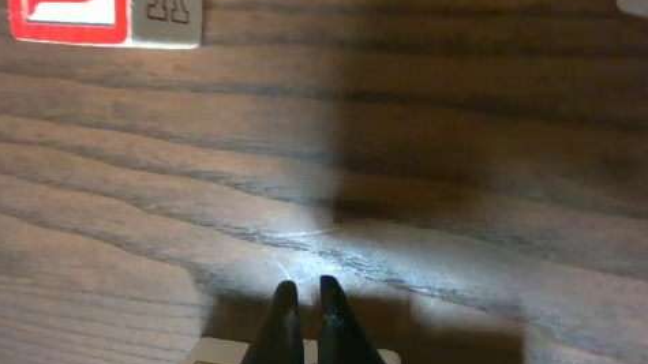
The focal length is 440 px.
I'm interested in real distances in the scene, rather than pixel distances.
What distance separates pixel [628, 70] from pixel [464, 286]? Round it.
6cm

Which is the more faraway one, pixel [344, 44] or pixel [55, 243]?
Pixel [55, 243]

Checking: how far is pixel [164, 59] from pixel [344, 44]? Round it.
5cm

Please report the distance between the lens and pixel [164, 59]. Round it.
11cm

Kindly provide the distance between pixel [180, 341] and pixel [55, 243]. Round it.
5cm

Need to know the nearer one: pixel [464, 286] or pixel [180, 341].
Pixel [464, 286]

